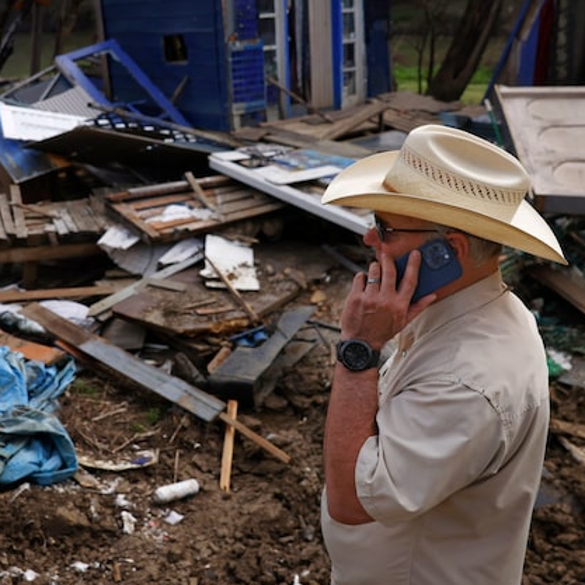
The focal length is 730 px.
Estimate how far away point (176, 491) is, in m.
4.547
